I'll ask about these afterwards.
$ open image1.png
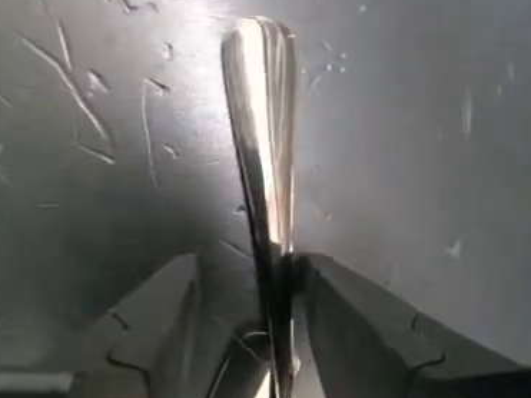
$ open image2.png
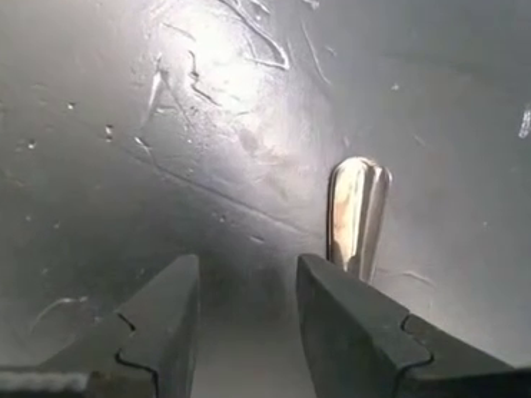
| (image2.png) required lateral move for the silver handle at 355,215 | right |
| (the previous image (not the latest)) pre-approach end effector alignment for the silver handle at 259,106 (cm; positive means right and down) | 0.1, -4.0 |
